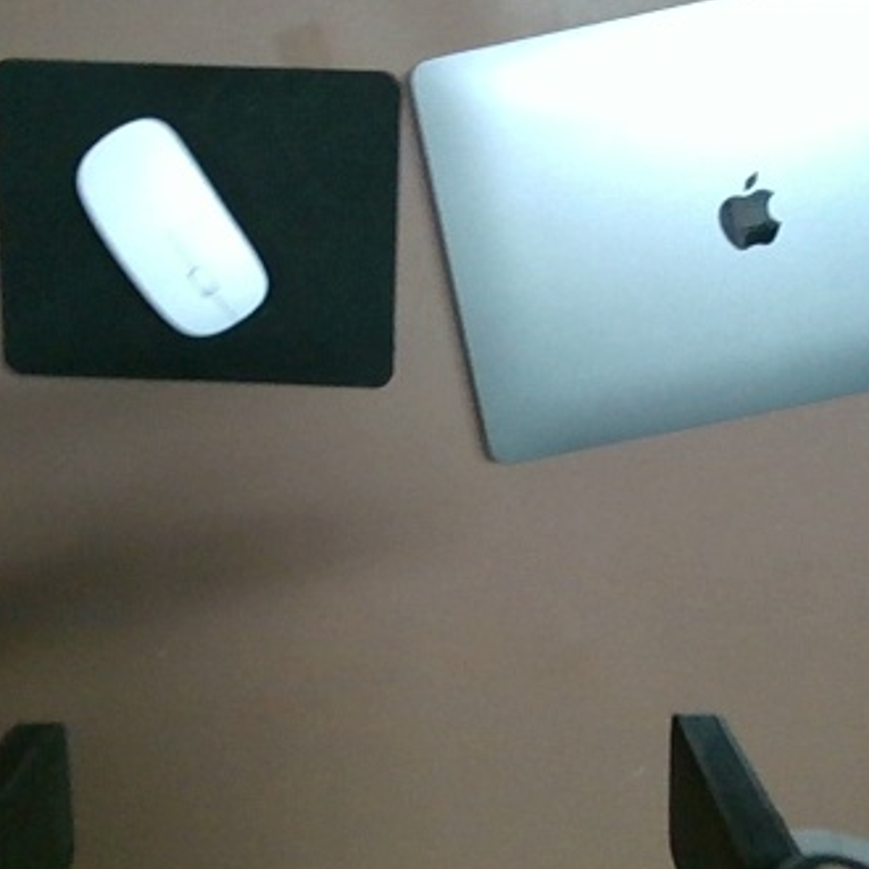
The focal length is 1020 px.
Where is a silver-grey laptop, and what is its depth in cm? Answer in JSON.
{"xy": [757, 201], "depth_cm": 51.7}
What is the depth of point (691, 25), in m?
0.501
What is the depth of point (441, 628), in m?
0.567
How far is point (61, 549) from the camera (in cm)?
55.8
